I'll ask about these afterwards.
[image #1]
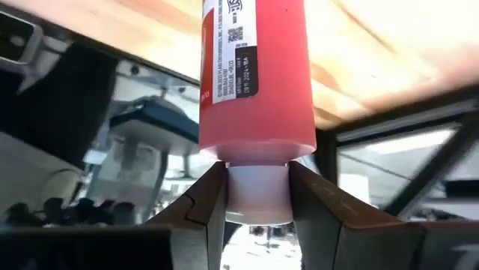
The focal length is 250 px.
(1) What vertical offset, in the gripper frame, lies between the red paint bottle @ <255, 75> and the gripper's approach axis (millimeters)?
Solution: Up by 44 millimeters
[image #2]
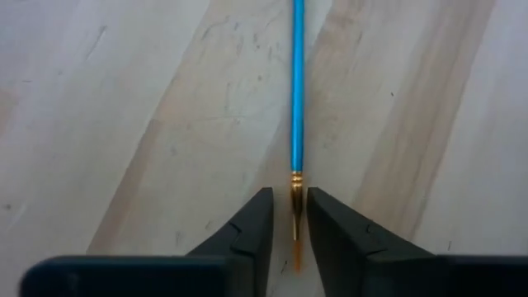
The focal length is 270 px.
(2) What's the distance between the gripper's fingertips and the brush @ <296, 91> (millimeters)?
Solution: Approximately 43 millimeters
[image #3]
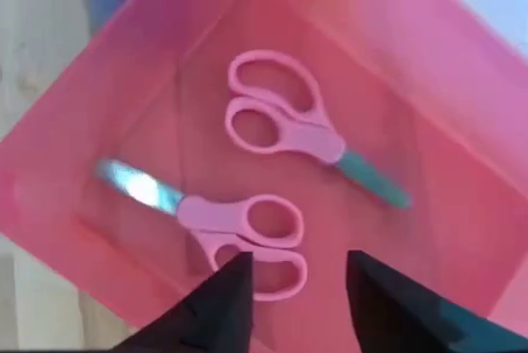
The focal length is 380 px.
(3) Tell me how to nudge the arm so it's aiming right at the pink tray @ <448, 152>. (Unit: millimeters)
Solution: Right by 98 millimeters and up by 6 millimeters
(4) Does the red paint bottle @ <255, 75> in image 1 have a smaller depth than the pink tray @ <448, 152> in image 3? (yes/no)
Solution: Yes
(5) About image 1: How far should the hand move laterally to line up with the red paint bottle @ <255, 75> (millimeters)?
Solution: Left by 4 millimeters
